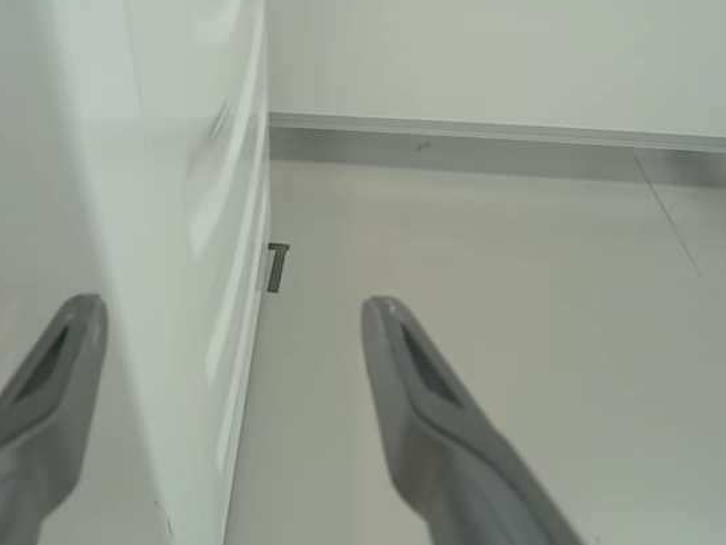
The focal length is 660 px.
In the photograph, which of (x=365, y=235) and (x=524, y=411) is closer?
(x=524, y=411)

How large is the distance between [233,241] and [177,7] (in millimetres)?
191

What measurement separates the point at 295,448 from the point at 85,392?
0.461 m

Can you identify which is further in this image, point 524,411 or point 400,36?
point 400,36

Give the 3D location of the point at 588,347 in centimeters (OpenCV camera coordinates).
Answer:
(20.1, 6.8, 65.7)

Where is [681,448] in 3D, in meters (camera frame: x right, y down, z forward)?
(0.248, 0.140, 0.577)

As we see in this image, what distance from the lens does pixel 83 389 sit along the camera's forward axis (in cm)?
8.7

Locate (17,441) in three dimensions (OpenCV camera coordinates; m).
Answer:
(-0.041, 0.020, 0.071)

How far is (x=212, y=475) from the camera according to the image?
384mm

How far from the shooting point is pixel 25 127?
6.23 inches

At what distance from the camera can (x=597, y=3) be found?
712 millimetres

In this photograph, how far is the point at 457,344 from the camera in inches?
25.24

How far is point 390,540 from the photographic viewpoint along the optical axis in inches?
18.91

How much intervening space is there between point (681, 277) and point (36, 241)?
0.698m

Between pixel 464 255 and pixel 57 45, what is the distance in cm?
63.0

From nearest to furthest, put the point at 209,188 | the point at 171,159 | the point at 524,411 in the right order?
the point at 171,159, the point at 209,188, the point at 524,411

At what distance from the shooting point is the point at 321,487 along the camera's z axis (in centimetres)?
50.7

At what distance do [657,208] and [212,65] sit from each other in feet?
2.143

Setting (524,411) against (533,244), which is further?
(533,244)

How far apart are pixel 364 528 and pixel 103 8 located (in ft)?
1.358

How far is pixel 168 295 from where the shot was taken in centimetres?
26.1

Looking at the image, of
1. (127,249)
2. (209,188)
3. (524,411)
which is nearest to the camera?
(127,249)

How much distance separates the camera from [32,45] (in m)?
0.146
